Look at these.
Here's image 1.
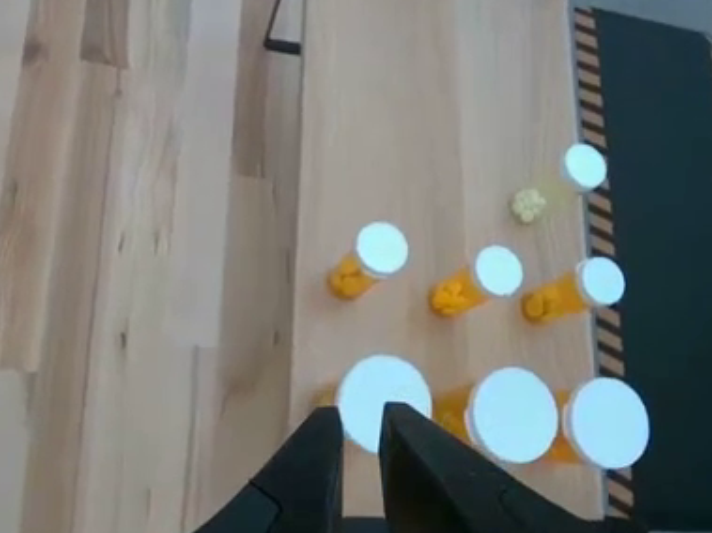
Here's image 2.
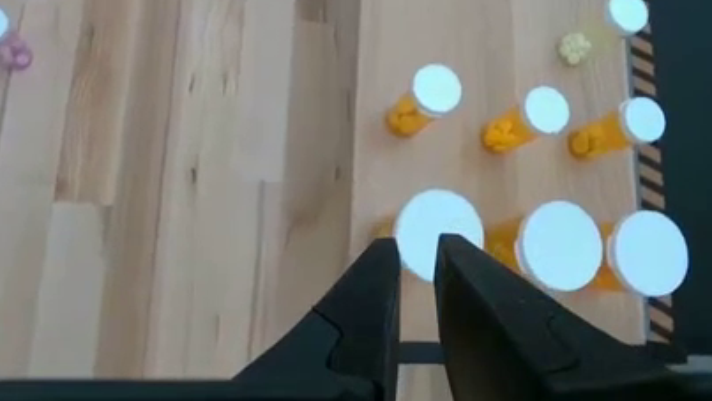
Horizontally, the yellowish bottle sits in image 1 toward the right.
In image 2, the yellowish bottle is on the right.
